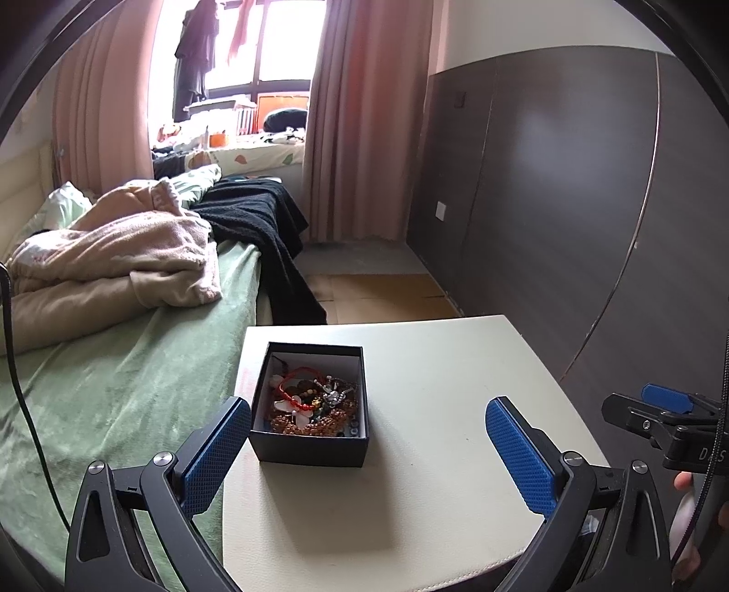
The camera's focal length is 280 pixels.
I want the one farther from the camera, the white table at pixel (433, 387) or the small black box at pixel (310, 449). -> the white table
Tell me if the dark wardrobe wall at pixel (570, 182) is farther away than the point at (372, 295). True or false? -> false
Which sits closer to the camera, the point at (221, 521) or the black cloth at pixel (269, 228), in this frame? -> the point at (221, 521)
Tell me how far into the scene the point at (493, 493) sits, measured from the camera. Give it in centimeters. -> 21.7 centimetres
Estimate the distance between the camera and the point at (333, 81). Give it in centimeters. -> 105.2 centimetres
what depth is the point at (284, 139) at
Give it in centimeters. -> 134.0 centimetres
